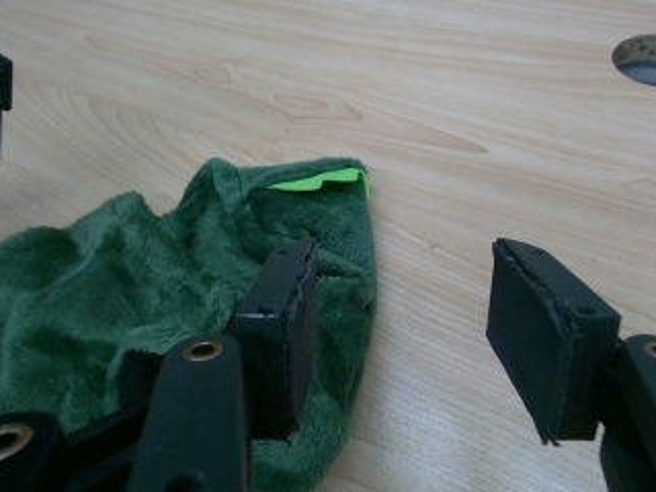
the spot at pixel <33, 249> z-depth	19.1 cm
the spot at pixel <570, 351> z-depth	6.7 cm
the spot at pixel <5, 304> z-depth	18.2 cm
